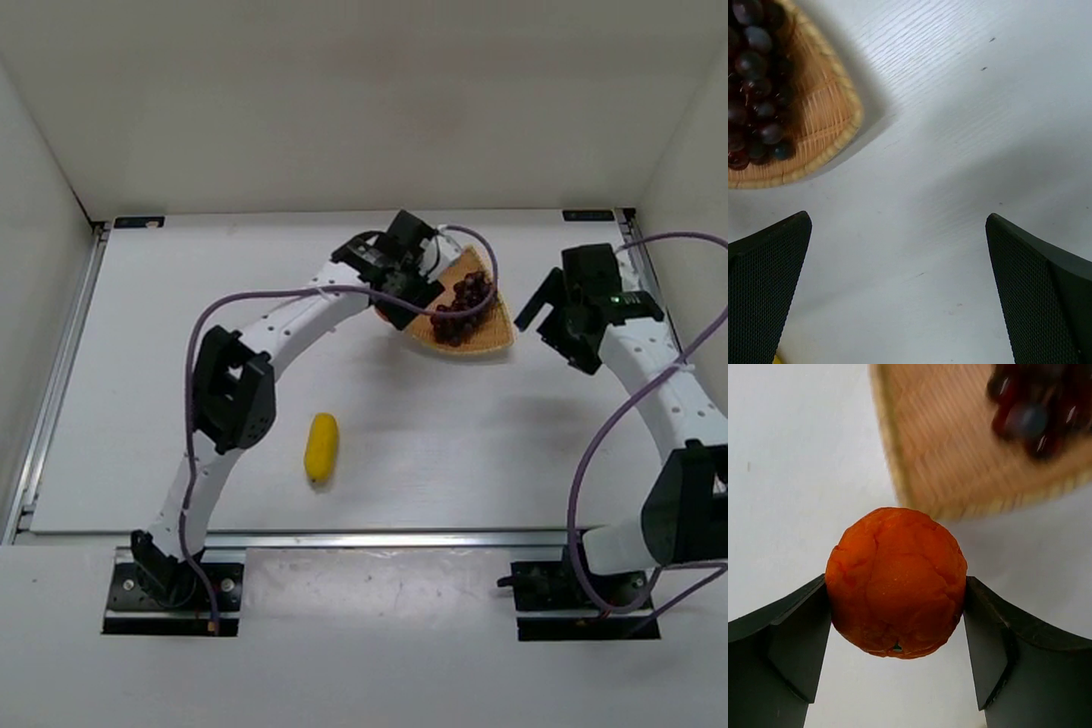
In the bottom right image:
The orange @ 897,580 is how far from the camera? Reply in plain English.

The orange @ 897,580 appears at a camera distance of 0.106 m.

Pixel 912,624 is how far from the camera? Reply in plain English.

Pixel 912,624 appears at a camera distance of 0.108 m.

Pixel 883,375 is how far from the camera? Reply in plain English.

Pixel 883,375 appears at a camera distance of 0.194 m.

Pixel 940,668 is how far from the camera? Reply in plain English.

Pixel 940,668 appears at a camera distance of 0.282 m.

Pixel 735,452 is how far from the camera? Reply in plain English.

Pixel 735,452 appears at a camera distance of 0.275 m.

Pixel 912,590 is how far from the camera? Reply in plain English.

Pixel 912,590 appears at a camera distance of 0.106 m.

